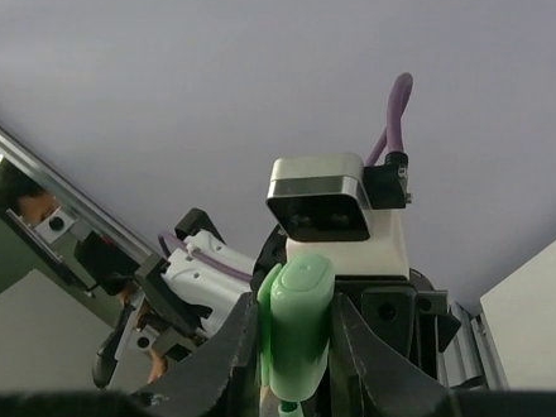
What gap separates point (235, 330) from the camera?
4.24 inches

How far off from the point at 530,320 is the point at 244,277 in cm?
39.4

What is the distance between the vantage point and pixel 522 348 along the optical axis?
57.6 centimetres

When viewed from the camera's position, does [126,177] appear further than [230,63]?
Yes

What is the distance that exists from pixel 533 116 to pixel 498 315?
276mm

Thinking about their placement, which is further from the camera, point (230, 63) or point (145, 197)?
point (145, 197)

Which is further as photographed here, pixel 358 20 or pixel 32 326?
pixel 32 326

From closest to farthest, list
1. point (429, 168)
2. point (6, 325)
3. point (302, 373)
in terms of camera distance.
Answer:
1. point (302, 373)
2. point (429, 168)
3. point (6, 325)

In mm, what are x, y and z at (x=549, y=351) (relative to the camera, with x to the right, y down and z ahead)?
(309, 163, 538)

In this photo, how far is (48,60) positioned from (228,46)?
0.251 meters

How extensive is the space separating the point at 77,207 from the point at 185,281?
0.362 meters

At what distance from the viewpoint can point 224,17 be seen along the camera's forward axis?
0.657 meters

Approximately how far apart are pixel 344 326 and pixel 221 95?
0.622m

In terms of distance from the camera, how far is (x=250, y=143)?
28.31 inches

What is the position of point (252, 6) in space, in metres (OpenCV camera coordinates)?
(-0.032, -0.257, 0.650)

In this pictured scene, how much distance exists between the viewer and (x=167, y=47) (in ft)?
2.228

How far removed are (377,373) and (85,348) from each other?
2.058 metres

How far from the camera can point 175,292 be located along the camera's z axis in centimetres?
49.1

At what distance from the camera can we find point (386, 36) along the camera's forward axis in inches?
25.62

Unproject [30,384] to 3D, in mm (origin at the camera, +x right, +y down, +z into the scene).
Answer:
(-866, 619, 1731)

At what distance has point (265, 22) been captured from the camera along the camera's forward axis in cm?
65.5

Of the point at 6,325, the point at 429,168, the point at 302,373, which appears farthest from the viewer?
the point at 6,325

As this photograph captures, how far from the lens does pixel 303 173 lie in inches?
8.38
